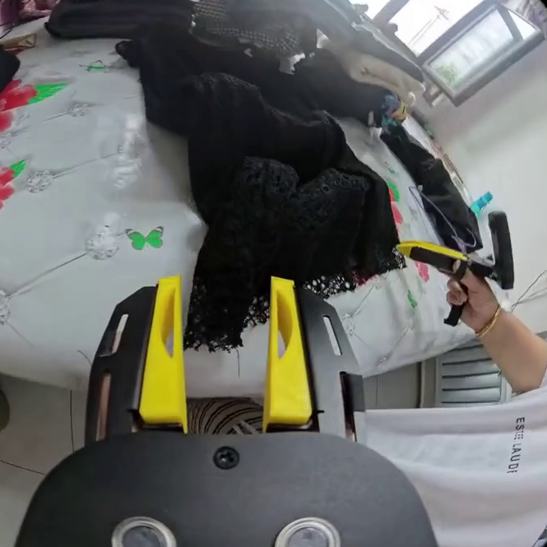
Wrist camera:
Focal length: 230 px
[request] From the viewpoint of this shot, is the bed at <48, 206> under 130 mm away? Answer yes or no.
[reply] no
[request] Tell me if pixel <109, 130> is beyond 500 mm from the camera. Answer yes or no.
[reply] no
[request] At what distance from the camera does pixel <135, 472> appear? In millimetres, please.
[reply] 35
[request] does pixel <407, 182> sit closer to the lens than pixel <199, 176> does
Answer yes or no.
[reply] no
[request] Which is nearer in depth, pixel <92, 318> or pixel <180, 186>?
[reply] pixel <92, 318>
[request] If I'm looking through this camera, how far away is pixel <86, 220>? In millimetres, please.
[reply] 186
